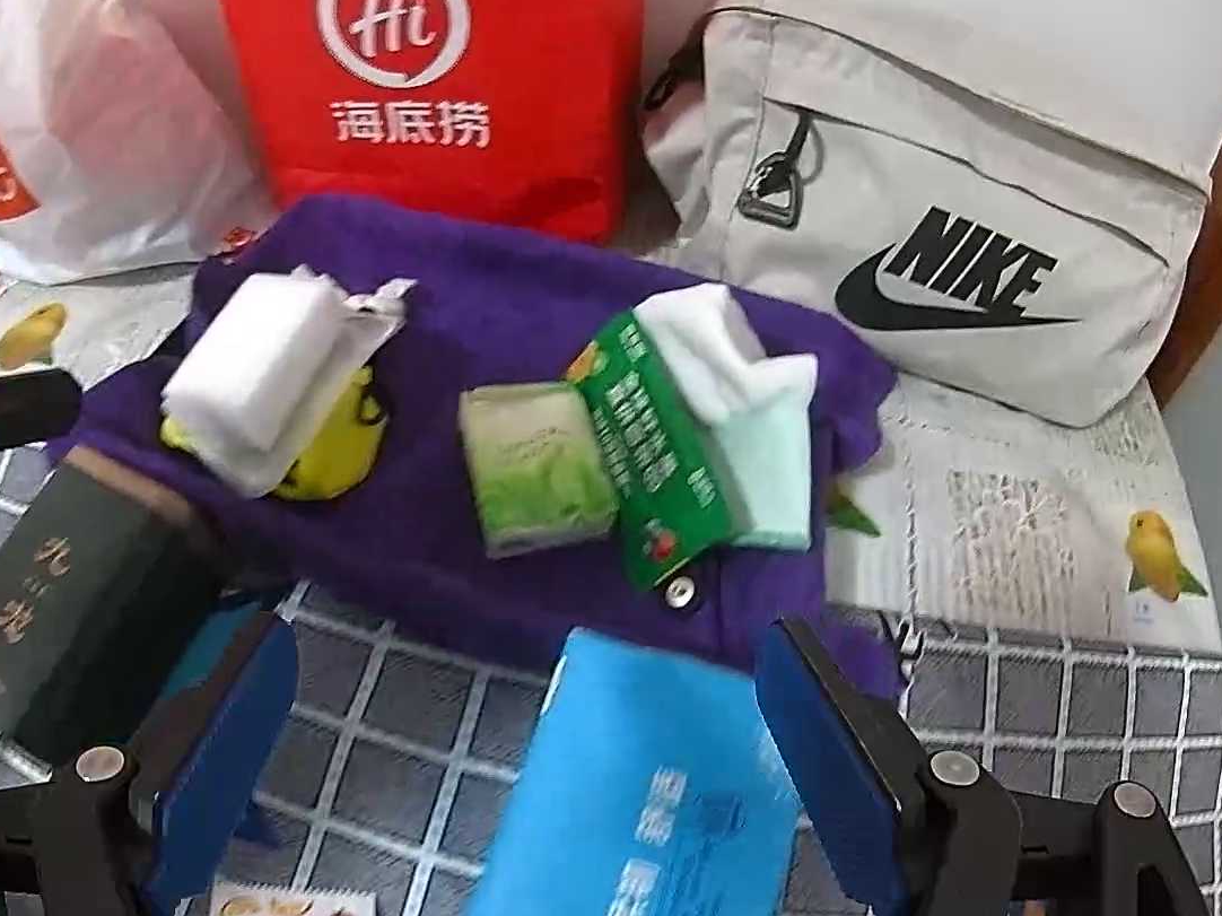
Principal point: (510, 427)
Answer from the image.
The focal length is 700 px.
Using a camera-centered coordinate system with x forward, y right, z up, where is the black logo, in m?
0.291, 0.205, 0.107

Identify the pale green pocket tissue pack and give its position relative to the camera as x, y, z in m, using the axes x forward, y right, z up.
0.288, 0.004, -0.015

